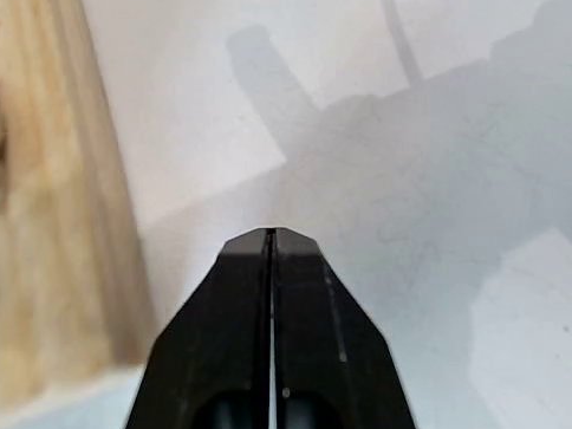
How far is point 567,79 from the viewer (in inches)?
5.35

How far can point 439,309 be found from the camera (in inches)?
4.20

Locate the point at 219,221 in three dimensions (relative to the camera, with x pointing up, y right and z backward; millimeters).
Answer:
(-2, -22, -116)

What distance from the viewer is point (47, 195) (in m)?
0.10

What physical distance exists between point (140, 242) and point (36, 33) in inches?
3.16

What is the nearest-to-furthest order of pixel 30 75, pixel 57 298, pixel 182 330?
pixel 182 330
pixel 57 298
pixel 30 75

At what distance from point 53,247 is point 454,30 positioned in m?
0.16

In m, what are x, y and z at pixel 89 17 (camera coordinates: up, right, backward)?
(0.080, -0.080, -0.141)

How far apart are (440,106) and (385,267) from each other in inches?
2.49

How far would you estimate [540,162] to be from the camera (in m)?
0.12

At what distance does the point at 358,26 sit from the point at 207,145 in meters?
0.08

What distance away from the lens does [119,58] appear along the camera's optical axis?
0.446 ft

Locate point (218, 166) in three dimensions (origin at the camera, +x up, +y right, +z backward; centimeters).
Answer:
(1.7, -2.4, -12.3)

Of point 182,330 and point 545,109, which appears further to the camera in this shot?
point 545,109

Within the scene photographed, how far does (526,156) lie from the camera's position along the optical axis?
0.12 m

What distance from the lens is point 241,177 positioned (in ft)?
0.40

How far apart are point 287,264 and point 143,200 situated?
6.7 centimetres

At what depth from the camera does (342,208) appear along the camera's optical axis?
118mm

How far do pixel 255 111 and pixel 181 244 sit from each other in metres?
0.06

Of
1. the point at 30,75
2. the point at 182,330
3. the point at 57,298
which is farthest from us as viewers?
the point at 30,75

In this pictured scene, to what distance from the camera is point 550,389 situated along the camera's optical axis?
0.329ft

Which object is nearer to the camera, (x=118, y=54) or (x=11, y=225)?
(x=11, y=225)

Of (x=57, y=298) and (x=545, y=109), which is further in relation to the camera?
(x=545, y=109)
